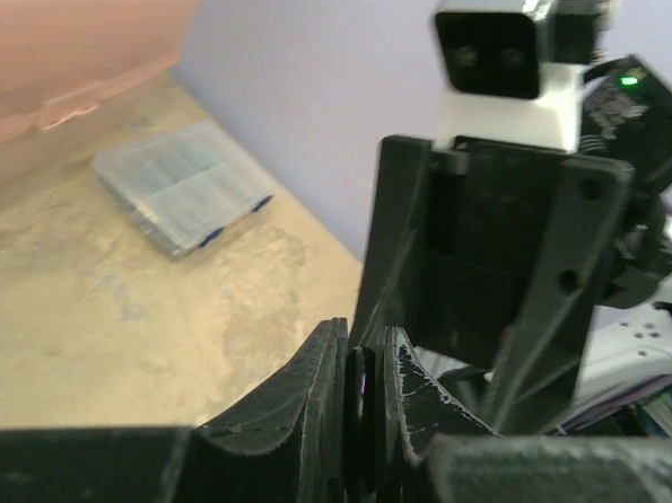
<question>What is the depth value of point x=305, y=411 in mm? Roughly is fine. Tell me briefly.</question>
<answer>Estimated at 81 mm.</answer>
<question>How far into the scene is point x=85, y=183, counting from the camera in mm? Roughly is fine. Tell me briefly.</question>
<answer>Roughly 546 mm.</answer>
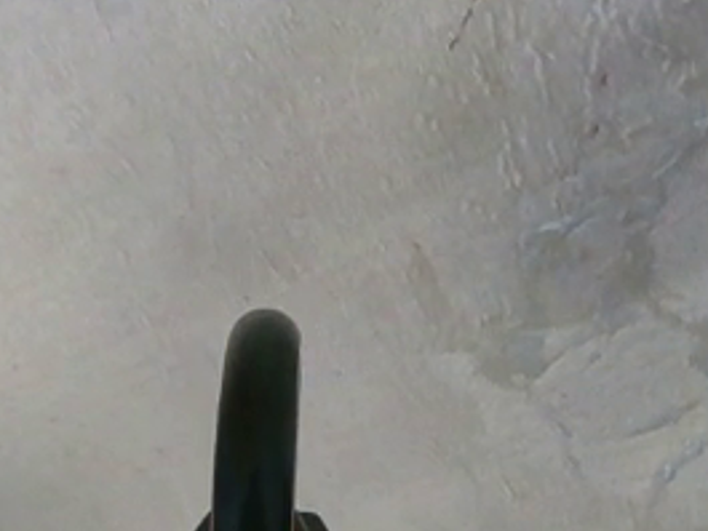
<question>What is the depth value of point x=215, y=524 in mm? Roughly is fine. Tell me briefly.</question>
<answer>Estimated at 117 mm.</answer>
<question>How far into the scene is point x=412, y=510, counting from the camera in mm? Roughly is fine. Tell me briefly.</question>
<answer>Roughly 271 mm.</answer>
